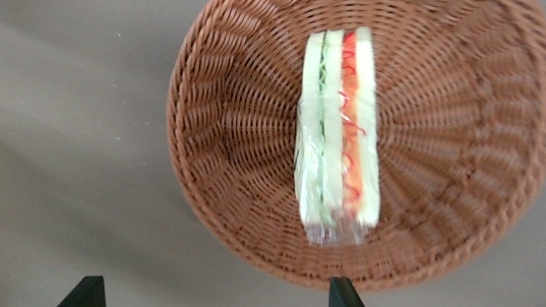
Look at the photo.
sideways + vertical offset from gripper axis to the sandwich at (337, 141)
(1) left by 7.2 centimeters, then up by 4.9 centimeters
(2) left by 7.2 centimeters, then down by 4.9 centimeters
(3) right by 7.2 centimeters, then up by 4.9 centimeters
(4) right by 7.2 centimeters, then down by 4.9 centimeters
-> 3
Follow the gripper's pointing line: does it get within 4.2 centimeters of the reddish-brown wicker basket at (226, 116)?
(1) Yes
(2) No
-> 2
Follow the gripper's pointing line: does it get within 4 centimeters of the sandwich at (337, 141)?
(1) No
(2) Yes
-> 1
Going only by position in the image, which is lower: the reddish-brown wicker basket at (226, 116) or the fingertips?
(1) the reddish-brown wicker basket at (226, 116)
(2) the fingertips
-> 2
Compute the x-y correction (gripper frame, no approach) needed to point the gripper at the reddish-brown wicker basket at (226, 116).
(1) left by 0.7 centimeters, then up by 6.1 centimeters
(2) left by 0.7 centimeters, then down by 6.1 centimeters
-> 1
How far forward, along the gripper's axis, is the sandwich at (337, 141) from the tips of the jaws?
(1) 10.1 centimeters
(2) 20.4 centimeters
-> 1
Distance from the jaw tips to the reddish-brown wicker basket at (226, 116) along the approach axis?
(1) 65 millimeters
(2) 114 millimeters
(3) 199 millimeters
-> 3
